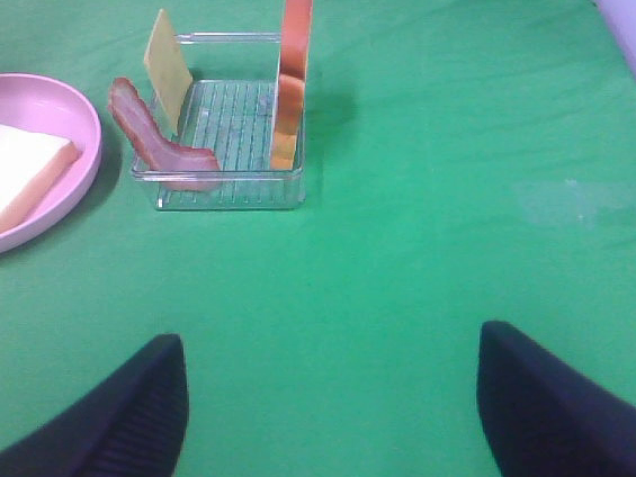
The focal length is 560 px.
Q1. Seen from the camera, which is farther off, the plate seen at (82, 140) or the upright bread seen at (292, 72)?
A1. the plate

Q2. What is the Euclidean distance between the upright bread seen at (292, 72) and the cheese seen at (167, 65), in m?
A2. 0.151 m

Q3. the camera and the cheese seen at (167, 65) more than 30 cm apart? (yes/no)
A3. yes

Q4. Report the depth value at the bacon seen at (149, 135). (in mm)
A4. 442 mm

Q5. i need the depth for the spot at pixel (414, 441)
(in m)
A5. 0.346 m

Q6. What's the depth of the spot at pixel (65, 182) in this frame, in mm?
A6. 471 mm

